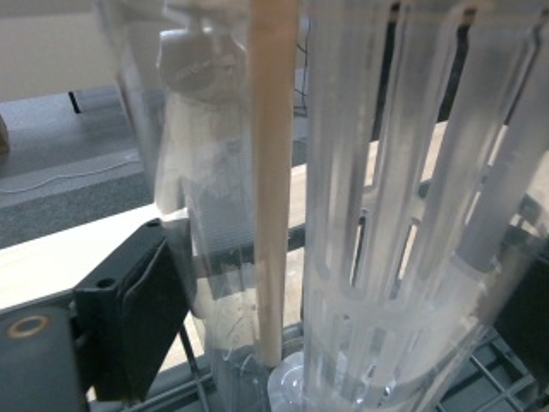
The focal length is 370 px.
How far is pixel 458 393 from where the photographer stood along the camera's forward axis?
0.543 ft

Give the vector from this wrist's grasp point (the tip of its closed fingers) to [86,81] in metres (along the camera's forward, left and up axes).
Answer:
(1.234, 0.676, 0.444)

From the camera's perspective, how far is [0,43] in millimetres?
1186

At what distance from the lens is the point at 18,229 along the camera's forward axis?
1288 millimetres

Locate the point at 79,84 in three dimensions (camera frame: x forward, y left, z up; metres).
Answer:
(1.346, 0.681, 0.425)

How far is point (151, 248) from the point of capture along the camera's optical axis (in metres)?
0.08

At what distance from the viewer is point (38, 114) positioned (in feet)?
6.40

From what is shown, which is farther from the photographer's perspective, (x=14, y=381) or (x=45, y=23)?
(x=45, y=23)

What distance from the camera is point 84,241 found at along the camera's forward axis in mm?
287

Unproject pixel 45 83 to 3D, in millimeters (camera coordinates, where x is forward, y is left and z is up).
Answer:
(1302, 771, 415)

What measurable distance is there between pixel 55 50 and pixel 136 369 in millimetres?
1464

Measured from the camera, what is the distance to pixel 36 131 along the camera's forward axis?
180.4 centimetres

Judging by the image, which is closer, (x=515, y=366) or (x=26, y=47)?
(x=515, y=366)

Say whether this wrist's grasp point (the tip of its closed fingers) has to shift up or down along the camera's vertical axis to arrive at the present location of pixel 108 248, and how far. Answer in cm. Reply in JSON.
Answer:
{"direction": "down", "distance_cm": 2.5}

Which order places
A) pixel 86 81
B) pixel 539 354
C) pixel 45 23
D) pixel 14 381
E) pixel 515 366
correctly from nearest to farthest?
pixel 14 381, pixel 539 354, pixel 515 366, pixel 45 23, pixel 86 81

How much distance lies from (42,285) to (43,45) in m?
1.27

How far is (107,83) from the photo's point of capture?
1.38 meters

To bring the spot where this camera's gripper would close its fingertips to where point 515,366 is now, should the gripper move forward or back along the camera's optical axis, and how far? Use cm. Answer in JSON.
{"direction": "forward", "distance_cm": 5.9}

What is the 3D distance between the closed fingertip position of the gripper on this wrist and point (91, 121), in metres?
2.05

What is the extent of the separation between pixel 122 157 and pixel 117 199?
0.986 feet

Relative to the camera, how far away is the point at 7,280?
0.26m

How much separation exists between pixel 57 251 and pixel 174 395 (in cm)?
17.2

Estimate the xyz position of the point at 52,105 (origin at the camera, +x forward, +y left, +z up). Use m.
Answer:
(2.024, 1.163, 0.528)

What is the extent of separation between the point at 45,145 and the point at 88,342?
194.0 centimetres

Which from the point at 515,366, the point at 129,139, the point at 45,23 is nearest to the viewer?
the point at 515,366

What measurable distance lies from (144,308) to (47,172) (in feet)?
5.66
